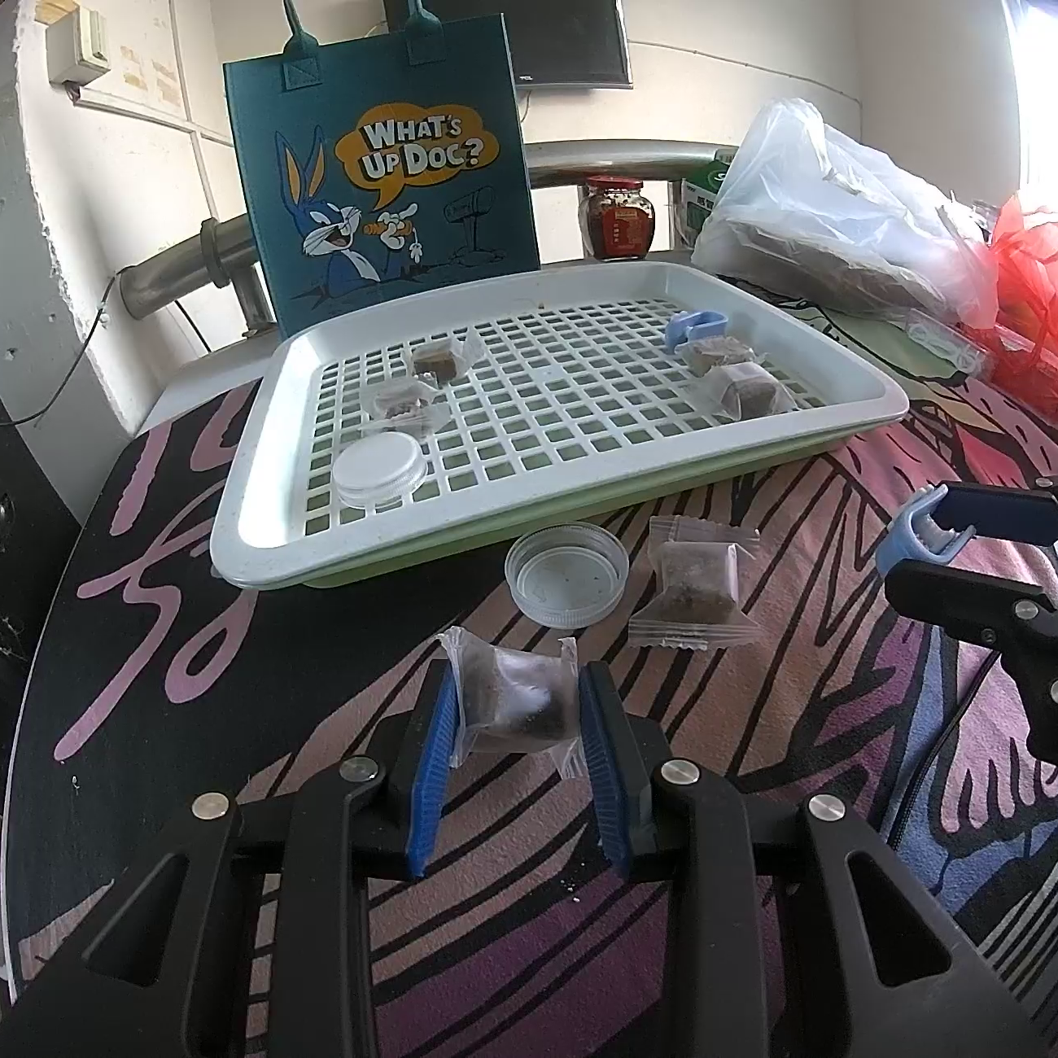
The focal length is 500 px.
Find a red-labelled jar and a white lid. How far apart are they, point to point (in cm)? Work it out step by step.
Red-labelled jar: at (617, 222), depth ≈ 45.7 cm
White lid: at (378, 468), depth ≈ 19.5 cm
Gap across the image ≈ 36.3 cm
Depth gap = 45.7 - 19.5 = 26.2 cm
Distance = √(gap across the image² + depth gap²) = √(36.3² + 26.2²) = 44.8 cm
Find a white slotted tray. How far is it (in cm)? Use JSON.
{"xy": [576, 413], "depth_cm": 23.0}
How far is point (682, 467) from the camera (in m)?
0.16
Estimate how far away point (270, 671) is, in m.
0.16
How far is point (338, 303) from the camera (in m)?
0.40
